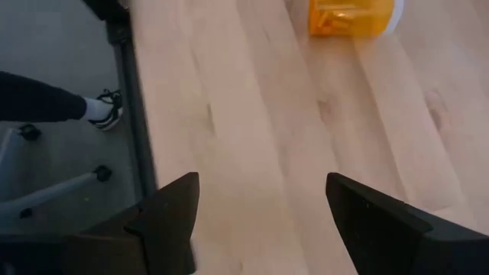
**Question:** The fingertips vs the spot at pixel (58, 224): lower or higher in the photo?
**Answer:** higher

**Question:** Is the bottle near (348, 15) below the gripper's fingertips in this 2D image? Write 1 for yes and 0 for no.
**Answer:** 0

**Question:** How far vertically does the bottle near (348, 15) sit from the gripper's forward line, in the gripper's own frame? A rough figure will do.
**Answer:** up by 80 mm

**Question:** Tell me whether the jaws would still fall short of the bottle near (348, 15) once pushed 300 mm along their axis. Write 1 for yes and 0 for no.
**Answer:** 0

